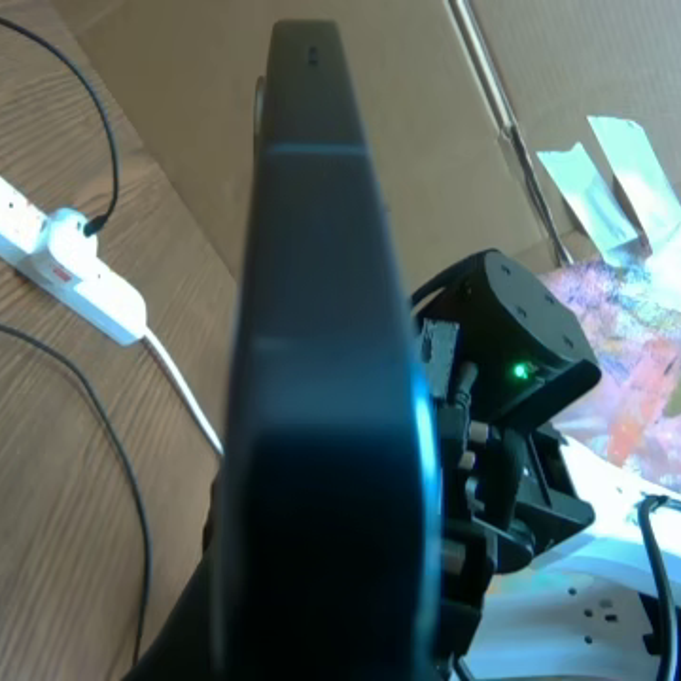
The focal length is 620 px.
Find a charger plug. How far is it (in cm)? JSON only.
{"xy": [42, 243], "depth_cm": 52.9}
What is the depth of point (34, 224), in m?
0.55
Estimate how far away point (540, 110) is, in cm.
76.2
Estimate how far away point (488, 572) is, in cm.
21.4
